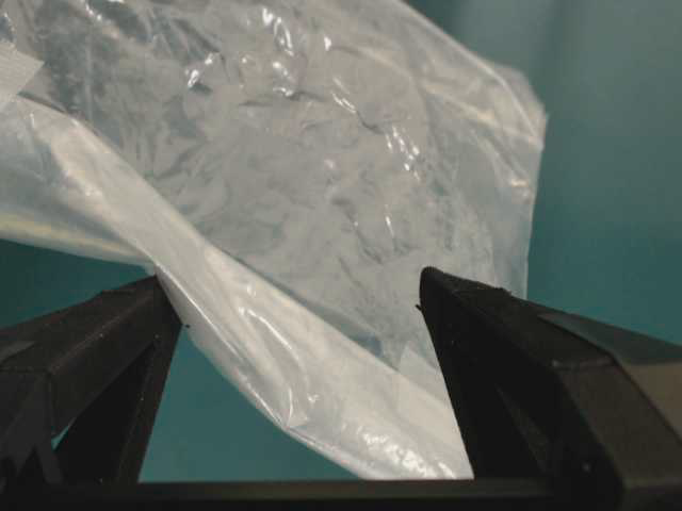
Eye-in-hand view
estimated depth of the spot at 244,414 (centimetres)	25.2
estimated depth of the spot at 486,121 (centimetres)	29.4
estimated depth of the spot at 258,490 (centimetres)	7.2
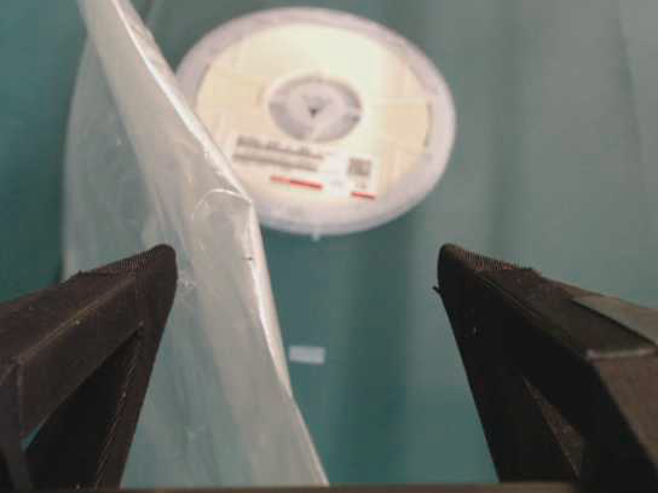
estimated depth of the spot at 265,39 (centimetres)	47.2
estimated depth of the spot at 260,57 (centimetres)	46.4
estimated depth of the spot at 213,4 (centimetres)	49.5
